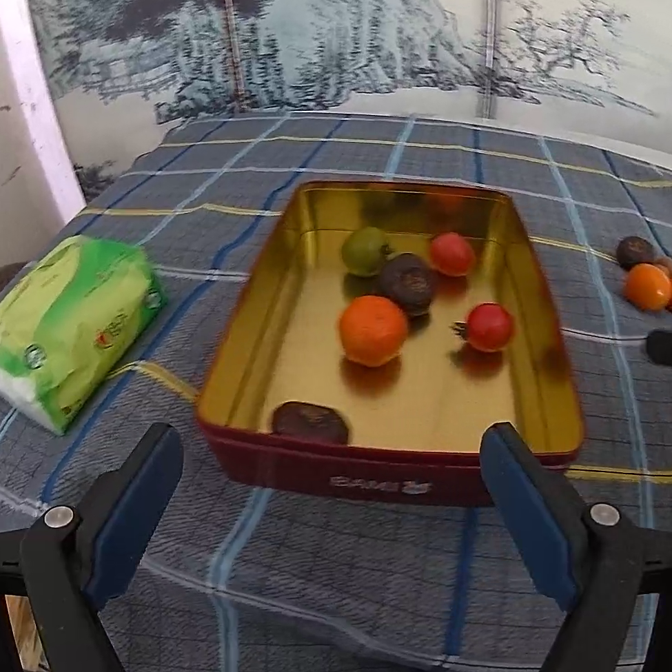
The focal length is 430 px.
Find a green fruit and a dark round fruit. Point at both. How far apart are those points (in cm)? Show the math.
Green fruit: pixel (367, 250), depth ≈ 29.8 cm
Dark round fruit: pixel (405, 281), depth ≈ 27.2 cm
Offset across the image ≈ 3.3 cm
Depth offset = 29.8 − 27.2 = 2.6 cm
Total distance = √(offset across the image² + depth offset²) = √(3.3² + 2.6²) = 4.2 cm
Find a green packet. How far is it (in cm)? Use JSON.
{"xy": [49, 343], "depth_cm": 21.8}
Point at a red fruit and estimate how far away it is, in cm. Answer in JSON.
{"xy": [490, 327], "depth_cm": 24.0}
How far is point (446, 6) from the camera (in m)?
0.61
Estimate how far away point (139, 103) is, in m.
0.78
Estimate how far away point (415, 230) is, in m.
0.35
